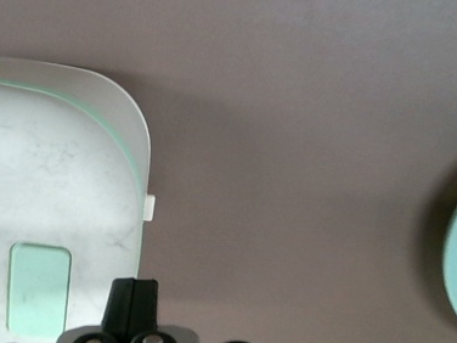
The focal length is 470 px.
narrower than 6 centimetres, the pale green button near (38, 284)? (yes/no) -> yes
